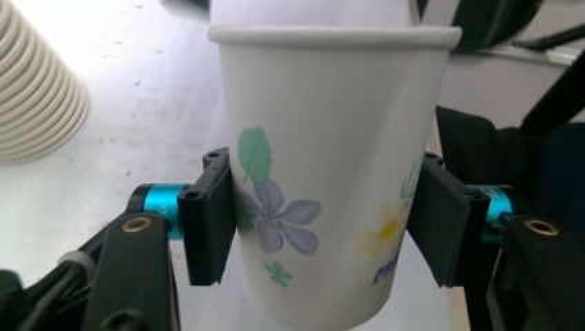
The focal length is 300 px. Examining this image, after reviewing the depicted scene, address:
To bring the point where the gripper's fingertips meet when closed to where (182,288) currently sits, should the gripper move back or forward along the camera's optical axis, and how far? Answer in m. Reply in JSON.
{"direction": "forward", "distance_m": 0.033}

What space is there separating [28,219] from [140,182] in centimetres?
5.9

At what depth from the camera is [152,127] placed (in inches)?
7.44

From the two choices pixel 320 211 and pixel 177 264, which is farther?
pixel 177 264

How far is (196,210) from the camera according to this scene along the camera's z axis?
2.74 inches

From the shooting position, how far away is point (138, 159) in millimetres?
178

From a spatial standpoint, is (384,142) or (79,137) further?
(79,137)

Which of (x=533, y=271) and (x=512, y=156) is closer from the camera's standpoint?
(x=533, y=271)

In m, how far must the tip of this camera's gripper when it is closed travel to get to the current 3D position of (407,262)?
0.079

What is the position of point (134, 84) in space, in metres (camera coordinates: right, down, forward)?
(-0.108, -0.055, 0.205)

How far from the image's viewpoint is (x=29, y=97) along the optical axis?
6.02 inches

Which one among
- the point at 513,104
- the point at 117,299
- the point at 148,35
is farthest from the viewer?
the point at 513,104

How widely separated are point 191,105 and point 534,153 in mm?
332

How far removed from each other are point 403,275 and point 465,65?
1027 mm

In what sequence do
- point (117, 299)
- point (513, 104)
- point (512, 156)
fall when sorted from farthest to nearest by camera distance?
point (513, 104) > point (512, 156) > point (117, 299)

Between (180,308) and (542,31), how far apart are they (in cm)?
137.0

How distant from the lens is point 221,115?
195 millimetres

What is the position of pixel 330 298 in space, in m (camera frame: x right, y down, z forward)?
(0.011, 0.036, 0.080)

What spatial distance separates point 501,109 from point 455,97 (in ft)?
0.438

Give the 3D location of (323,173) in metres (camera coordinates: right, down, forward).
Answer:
(0.007, 0.002, 0.062)

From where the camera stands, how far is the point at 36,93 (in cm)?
15.6

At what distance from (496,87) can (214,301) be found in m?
1.072

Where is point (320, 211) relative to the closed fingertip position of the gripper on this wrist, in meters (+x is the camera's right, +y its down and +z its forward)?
(-0.004, 0.004, -0.047)

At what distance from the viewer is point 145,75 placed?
0.209 meters

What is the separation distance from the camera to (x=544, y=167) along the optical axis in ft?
0.941

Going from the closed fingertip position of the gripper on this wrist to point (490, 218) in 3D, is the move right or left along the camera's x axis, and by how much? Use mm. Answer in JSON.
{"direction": "right", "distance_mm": 36}

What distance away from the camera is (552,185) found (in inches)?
10.70
